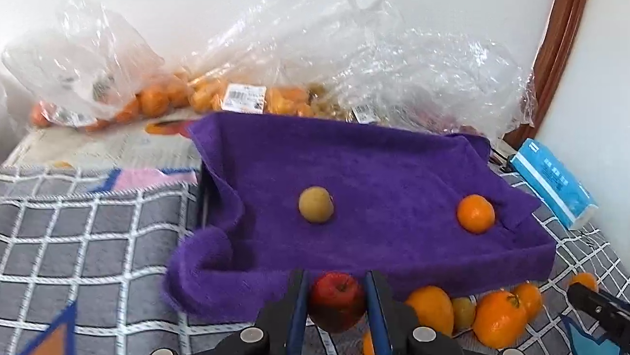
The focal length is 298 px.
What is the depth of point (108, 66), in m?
0.196
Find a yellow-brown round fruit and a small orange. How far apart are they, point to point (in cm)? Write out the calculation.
Yellow-brown round fruit: at (316, 205), depth ≈ 22.5 cm
Small orange: at (476, 213), depth ≈ 26.9 cm
Offset across the image ≈ 15.2 cm
Depth offset = 26.9 − 22.5 = 4.4 cm
Distance = √(offset across the image² + depth offset²) = √(15.2² + 4.4²) = 15.8 cm
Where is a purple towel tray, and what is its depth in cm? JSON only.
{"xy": [389, 166], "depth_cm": 33.9}
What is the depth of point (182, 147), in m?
0.279
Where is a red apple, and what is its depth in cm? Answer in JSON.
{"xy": [336, 300], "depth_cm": 10.4}
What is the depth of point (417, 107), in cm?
38.5
